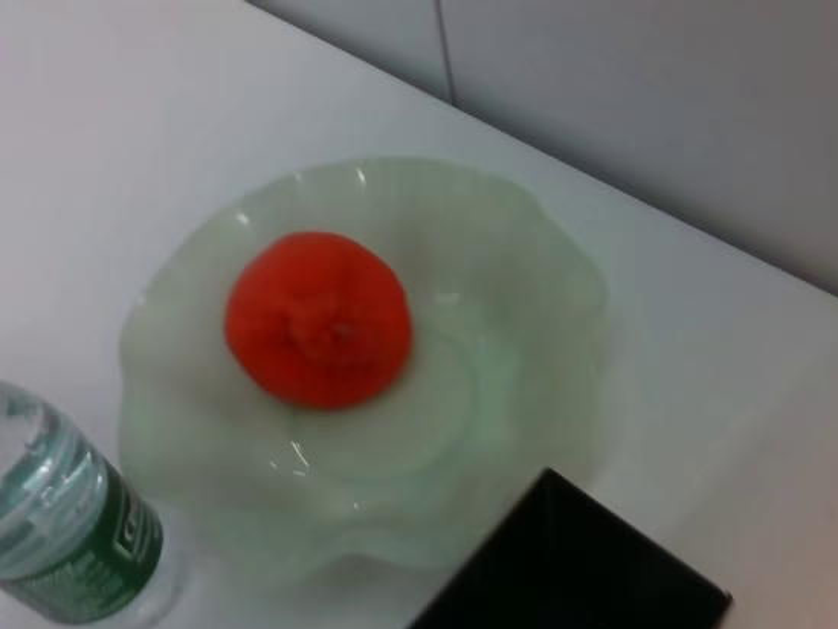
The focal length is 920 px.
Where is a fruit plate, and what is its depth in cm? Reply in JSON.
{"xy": [402, 480], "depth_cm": 42.5}
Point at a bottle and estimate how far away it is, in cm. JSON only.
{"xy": [86, 553], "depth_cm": 33.9}
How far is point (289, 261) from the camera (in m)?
0.413
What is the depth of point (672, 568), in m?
0.280
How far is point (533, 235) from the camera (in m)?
0.454
